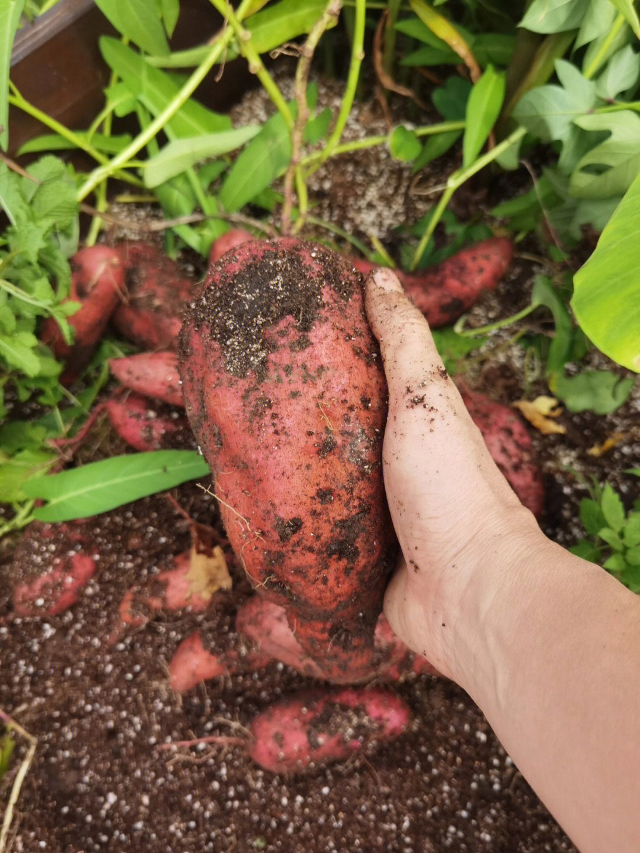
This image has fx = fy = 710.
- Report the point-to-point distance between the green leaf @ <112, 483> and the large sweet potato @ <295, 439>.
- about 13.0 cm
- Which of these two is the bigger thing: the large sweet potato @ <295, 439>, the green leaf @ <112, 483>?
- the large sweet potato
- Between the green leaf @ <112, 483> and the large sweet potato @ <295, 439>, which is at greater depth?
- the green leaf
